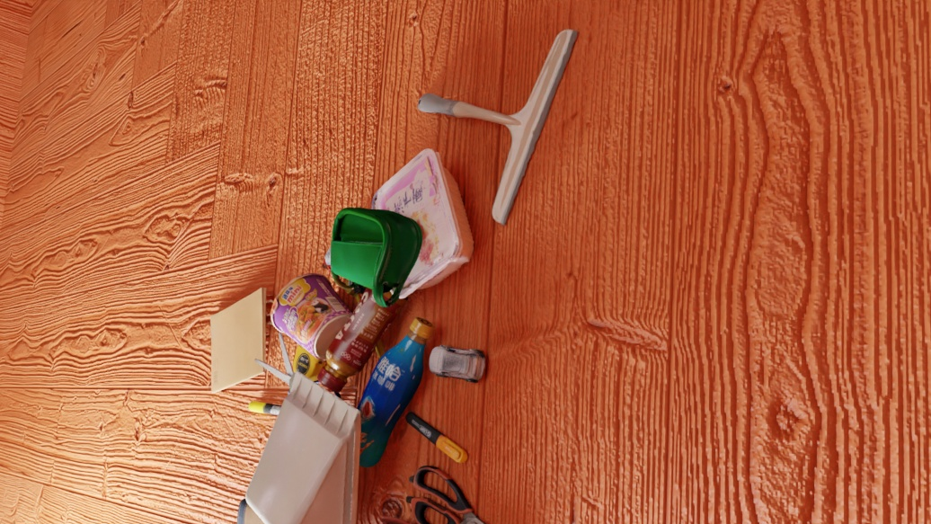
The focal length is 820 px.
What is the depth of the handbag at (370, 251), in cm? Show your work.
Edge pixels: (379, 209), (379, 307)
Actual span ≈ 12.9 cm
Apparent span = 307 − 209 = 98 px
Depth = focal length × actual span ÷ apparent span = 820 × 12.9 ÷ 98 = 107.9 cm
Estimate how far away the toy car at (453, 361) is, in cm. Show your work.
Edge pixels: (429, 357), (485, 368)
Actual span ≈ 7.3 cm
Apparent span = √((485 − 429)² + (368 − 357)²) = 57 px
Depth = focal length × actual span ÷ apparent span = 820 × 7.3 ÷ 57 = 105.0 cm
